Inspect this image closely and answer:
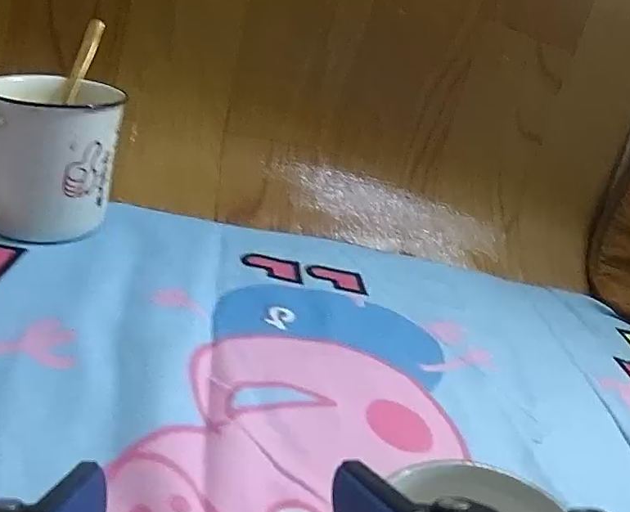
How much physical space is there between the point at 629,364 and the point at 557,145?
0.210m

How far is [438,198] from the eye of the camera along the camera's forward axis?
0.514 m

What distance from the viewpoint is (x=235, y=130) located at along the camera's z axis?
0.466 metres

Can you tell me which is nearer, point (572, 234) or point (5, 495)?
point (5, 495)

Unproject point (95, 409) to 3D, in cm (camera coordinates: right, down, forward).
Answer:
(-8.7, 6.0, 22.6)

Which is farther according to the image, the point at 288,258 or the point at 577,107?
the point at 577,107

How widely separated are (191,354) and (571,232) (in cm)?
42.2

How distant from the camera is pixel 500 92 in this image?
0.487 meters

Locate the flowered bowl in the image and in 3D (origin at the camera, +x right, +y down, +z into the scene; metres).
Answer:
(516, 500), at (0.074, 0.083, 0.196)

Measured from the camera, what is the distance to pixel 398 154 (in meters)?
0.501

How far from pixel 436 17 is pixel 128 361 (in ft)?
1.161

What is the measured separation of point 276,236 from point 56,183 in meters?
0.162

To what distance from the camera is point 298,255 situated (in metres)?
0.409

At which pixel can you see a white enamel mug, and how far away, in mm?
(42, 168), 315 mm

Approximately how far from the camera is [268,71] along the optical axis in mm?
455

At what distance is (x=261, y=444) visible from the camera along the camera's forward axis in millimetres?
236

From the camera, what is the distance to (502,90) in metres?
0.487

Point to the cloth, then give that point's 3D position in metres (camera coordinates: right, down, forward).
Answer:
(49, 391), at (-0.107, 0.054, 0.226)

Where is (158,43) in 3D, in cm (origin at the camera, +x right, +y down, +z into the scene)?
(-11.3, -16.3, 43.1)

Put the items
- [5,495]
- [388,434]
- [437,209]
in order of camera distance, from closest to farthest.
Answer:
[5,495], [388,434], [437,209]
